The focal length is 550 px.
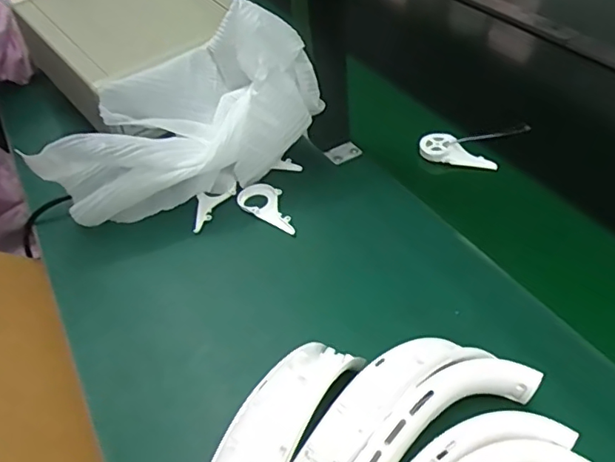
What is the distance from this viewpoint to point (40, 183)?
0.621 m

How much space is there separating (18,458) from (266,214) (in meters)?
0.323

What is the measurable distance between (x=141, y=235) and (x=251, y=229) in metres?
0.126

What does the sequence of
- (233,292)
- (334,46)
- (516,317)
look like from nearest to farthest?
1. (516,317)
2. (233,292)
3. (334,46)

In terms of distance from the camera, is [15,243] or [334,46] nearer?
[334,46]

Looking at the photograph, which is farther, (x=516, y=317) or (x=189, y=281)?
(x=189, y=281)

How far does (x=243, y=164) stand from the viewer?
0.639 m

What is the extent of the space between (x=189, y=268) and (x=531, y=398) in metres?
0.346

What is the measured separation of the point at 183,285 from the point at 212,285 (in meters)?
0.032

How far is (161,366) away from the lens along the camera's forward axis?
49.9 cm

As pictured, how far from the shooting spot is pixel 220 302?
0.541 m

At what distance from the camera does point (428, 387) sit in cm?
40.4

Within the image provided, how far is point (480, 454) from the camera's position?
36.8 cm

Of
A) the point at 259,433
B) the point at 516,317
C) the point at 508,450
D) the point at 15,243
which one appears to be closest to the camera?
the point at 508,450

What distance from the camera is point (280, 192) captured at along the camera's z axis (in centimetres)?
64.6

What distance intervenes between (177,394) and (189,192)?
0.802 feet

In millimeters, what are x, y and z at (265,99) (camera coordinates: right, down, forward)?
(-46, -145, 607)

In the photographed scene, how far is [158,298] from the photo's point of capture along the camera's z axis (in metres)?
0.556

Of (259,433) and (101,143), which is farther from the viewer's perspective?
(101,143)

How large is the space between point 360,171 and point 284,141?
0.106m

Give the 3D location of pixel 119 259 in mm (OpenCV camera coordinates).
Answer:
(-204, 31, 601)

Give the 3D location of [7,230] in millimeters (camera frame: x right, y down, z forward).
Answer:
(-532, -1, 984)

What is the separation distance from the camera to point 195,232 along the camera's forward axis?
2.018 feet
